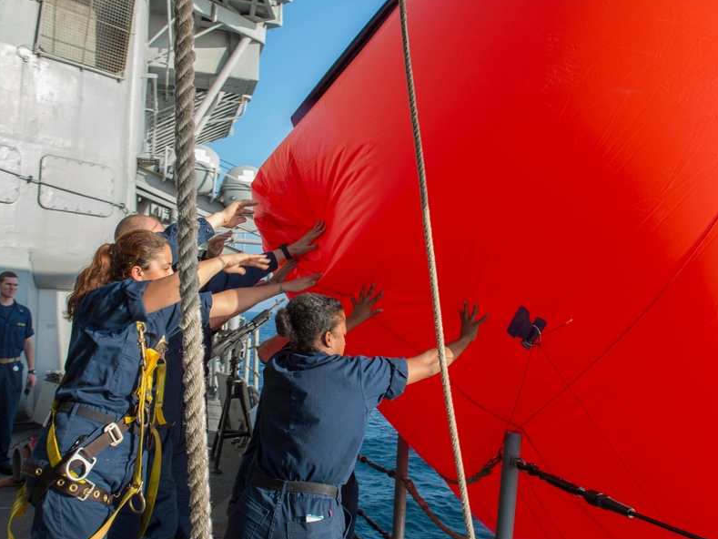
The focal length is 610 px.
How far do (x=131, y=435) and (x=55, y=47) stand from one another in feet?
21.9

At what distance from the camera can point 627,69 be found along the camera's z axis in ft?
7.60

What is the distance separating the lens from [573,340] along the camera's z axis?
241cm

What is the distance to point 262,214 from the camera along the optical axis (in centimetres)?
380

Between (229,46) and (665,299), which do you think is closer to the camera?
(665,299)

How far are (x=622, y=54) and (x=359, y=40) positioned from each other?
6.47ft

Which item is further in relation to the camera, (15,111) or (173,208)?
(173,208)

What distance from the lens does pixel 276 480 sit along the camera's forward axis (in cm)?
215

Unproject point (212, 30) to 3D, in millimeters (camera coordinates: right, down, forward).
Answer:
(-2730, -4444, 11520)

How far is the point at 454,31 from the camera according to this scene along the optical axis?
278cm

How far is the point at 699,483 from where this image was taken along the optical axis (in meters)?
2.25

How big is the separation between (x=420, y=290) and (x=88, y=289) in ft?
4.70

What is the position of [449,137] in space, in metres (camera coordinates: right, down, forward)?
(0.36, -0.53, 2.46)

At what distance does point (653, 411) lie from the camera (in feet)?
7.48

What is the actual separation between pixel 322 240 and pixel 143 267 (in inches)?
37.2

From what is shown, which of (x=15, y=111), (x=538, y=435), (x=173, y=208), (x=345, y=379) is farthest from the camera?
(x=173, y=208)

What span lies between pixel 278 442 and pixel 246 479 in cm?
42

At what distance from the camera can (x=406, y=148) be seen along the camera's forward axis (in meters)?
2.54

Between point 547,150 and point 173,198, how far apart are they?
8.68m

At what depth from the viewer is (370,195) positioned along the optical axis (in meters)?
2.60

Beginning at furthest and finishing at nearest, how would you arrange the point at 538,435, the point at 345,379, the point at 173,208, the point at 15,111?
1. the point at 173,208
2. the point at 15,111
3. the point at 538,435
4. the point at 345,379

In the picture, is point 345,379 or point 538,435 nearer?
point 345,379

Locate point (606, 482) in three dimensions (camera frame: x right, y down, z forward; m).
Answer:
(1.01, 0.86, 2.46)
